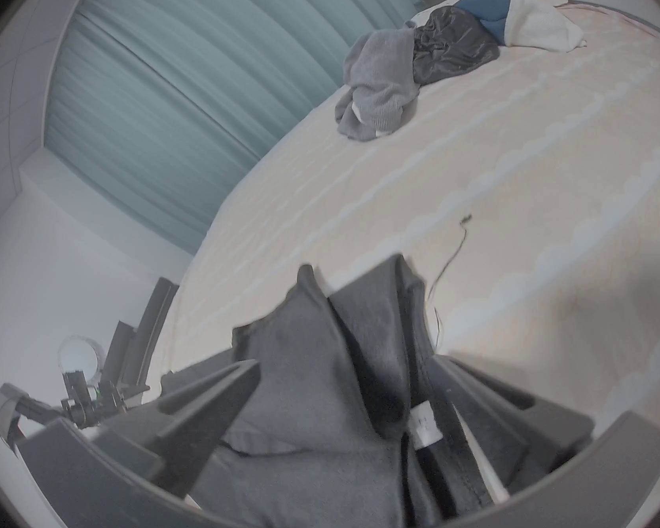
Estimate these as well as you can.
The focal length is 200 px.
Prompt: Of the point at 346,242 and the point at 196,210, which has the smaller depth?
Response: the point at 346,242

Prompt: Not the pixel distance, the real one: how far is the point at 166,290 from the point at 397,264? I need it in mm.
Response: 2574 mm

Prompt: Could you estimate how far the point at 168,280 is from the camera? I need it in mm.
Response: 1960 mm

